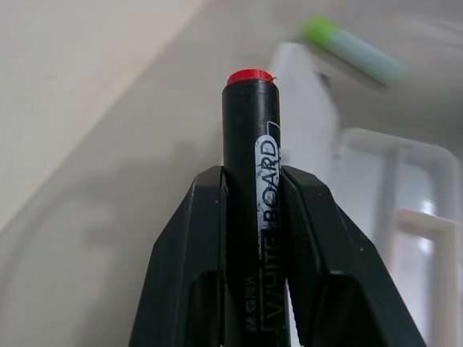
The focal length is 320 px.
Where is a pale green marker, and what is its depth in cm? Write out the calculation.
Position in the image: (325, 34)
Edge pixels: (305, 22), (398, 78)
Apparent size = sqrt((398 - 305)^2 + (78 - 22)^2) = 109 px
True size ≈ 10.9 cm
Distance from the camera = focal length * true size / apparent size = 320 * 10.9 / 109 = 32.0 cm
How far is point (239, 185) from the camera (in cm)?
8.8
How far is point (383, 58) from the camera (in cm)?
29.8
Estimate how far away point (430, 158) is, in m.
0.240
